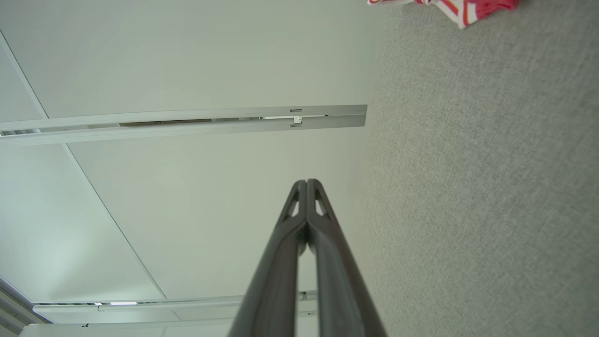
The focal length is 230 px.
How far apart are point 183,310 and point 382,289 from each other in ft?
4.686

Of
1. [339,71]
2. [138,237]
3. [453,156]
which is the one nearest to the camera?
[453,156]

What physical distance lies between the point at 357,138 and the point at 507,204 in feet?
2.158

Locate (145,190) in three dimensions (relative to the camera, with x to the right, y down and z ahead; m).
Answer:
(-0.582, 0.088, 0.864)

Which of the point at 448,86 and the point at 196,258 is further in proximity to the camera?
the point at 196,258

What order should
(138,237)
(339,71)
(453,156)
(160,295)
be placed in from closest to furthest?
1. (453,156)
2. (339,71)
3. (138,237)
4. (160,295)

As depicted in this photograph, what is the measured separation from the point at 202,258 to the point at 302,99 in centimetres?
89.2

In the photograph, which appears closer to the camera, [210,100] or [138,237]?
[210,100]

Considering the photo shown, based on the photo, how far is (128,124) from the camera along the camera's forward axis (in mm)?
723

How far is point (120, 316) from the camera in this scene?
1309mm

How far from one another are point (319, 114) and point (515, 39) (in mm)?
615

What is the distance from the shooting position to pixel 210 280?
3.949 ft

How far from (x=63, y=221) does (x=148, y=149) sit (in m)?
0.577

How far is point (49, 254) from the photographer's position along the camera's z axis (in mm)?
995

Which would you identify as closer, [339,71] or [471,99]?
[471,99]

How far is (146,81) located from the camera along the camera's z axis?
65.0 centimetres

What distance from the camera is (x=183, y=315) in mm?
1349

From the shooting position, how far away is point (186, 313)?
1338 mm

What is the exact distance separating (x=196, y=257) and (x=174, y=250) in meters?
0.105

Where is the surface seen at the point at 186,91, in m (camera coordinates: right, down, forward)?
(-0.328, -0.223, 0.671)

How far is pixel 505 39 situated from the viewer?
130 millimetres

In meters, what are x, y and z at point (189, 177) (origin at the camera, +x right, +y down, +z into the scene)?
(-0.401, 0.037, 0.843)

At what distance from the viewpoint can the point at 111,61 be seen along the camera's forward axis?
24.23 inches
